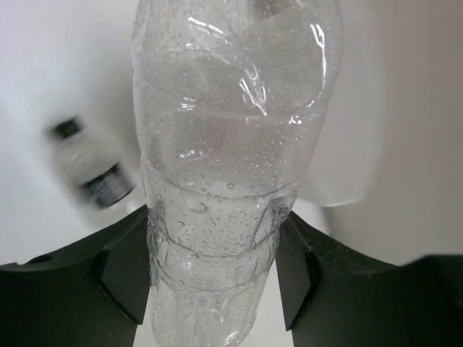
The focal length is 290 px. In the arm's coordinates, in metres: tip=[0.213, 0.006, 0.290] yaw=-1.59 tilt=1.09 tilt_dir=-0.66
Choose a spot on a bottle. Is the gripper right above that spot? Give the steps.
Bottle: pixel (89, 165)
Spot straight below the gripper: (44, 176)
Error right in the image ~ 0.036 m
Error up in the image ~ 0.012 m
Image right, in the arm's axes = (cos(yaw), sin(yaw)) = (cos(-1.59), sin(-1.59)) = (-0.019, -1.000)
Image up, in the arm's axes = (-sin(yaw), cos(yaw)) = (1.000, -0.019)
Move = error right * image right + error up * image up = 0.036 * (-0.019, -1.000) + 0.012 * (1.000, -0.019) = (0.011, -0.036) m
Target = tip + move = (0.213, 0.006) + (0.011, -0.036) = (0.224, -0.030) m
Distance to move = sqrt(0.011**2 + (-0.036)**2) = 0.038 m
Lined up (within 0.02 m)? 0.038 >= 0.02, so no
